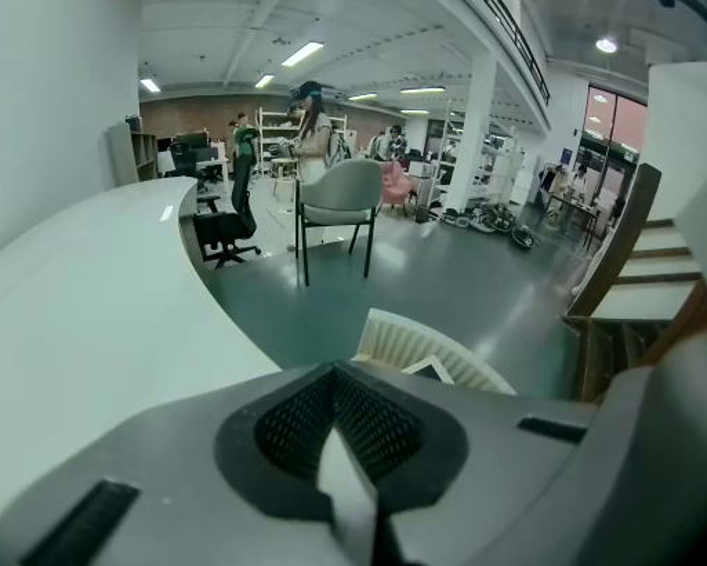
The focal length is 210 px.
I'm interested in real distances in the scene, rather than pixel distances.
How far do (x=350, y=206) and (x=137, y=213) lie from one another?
89.1 cm

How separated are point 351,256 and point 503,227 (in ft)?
8.482

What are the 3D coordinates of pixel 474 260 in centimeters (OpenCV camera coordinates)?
(121.8, -20.9, 197.4)

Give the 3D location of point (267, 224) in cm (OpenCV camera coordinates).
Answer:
(-112.6, -76.3, 251.3)

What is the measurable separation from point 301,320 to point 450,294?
1.058 meters

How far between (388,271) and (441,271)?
47.6 cm

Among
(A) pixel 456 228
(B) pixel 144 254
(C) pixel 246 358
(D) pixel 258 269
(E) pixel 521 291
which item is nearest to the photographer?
(C) pixel 246 358

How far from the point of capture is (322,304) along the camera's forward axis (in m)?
1.222

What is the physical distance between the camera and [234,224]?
144.5cm

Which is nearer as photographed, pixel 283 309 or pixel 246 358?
pixel 246 358

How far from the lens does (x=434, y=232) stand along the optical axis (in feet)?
8.032

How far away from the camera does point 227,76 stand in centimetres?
279.1

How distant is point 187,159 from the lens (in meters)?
2.162

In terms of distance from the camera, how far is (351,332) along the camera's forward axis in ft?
3.593

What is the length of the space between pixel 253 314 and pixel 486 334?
1.388m

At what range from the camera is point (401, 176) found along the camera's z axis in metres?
3.381

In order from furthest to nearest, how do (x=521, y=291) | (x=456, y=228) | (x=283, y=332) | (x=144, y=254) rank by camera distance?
(x=456, y=228), (x=521, y=291), (x=283, y=332), (x=144, y=254)

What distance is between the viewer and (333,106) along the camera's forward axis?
4438 millimetres

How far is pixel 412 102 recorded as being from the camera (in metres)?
4.558

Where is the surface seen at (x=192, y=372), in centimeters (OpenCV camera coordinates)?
(-9.3, 5.5, 9.9)

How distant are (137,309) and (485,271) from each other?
222.4 centimetres

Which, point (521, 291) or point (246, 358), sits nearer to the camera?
point (246, 358)

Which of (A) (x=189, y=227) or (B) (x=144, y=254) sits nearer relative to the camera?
(B) (x=144, y=254)
